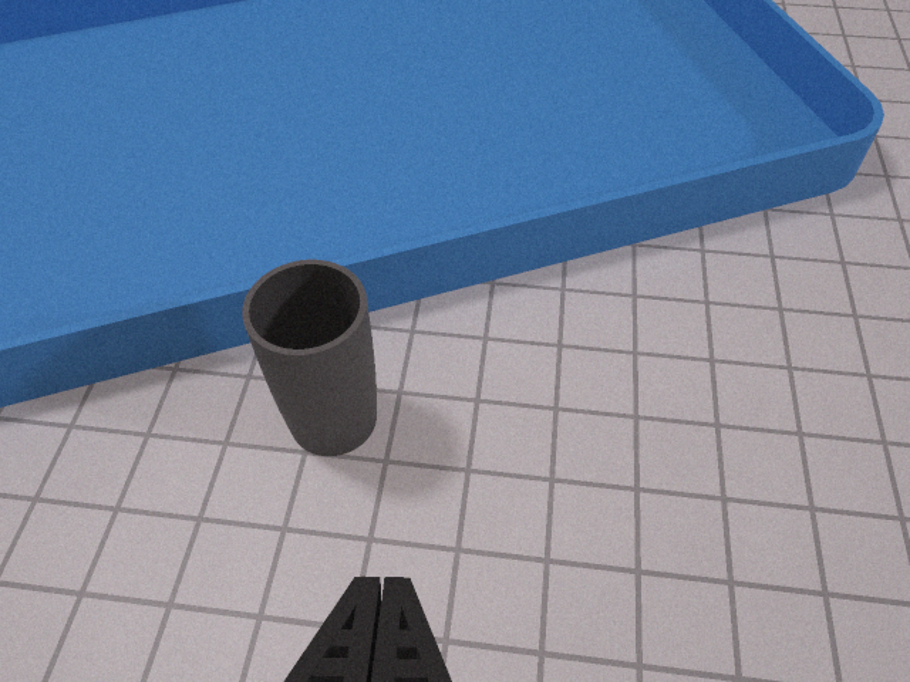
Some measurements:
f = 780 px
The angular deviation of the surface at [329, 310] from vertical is 1°.
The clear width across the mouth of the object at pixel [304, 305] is 28 millimetres.
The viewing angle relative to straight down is 37°.
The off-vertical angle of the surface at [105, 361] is 0°.
